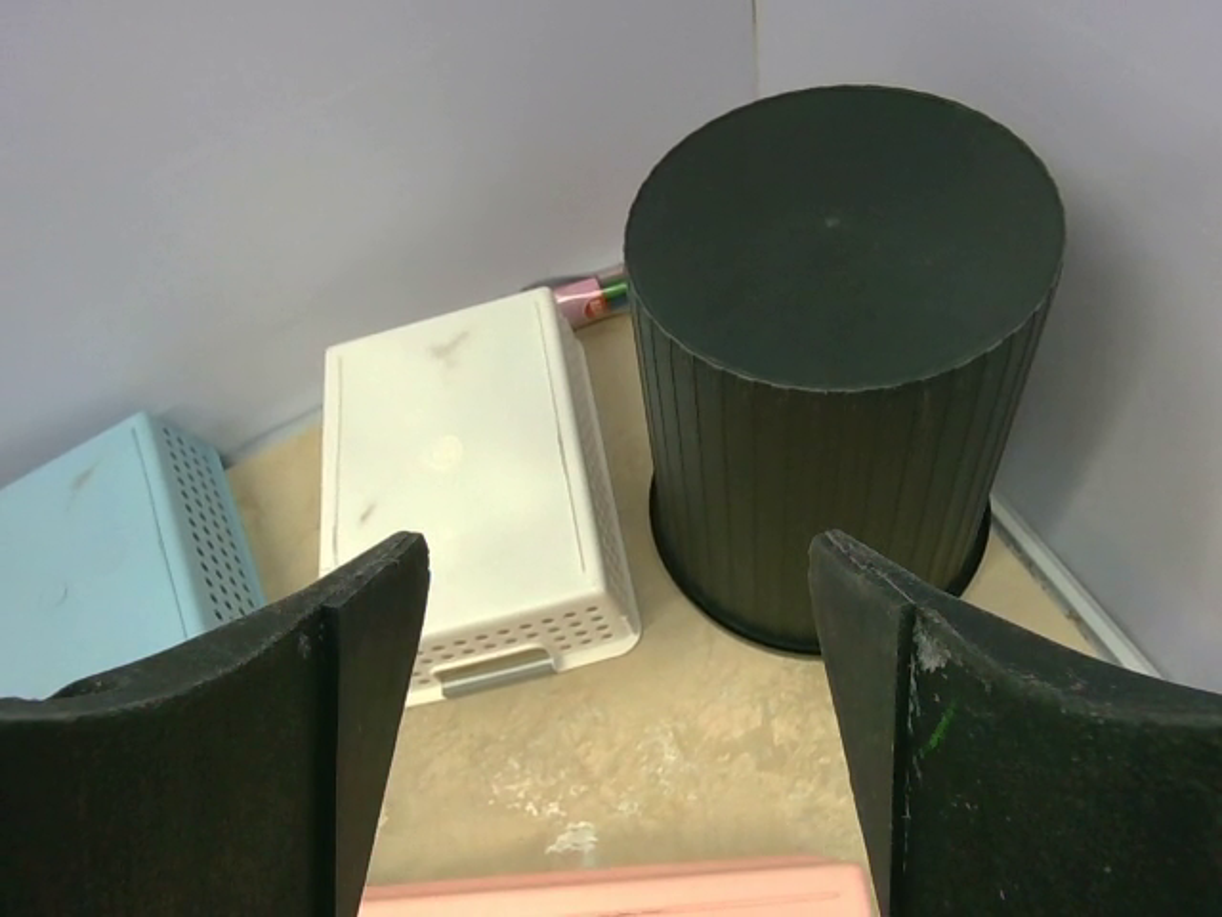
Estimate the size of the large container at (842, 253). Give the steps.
Actual size ≈ 32.8 cm
Edges: (738, 631), (887, 87)
Apparent size = √((887 − 738)² + (631 − 87)²) = 564 px
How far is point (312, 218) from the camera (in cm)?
57.3
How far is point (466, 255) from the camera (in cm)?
65.8
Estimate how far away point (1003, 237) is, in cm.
30.1
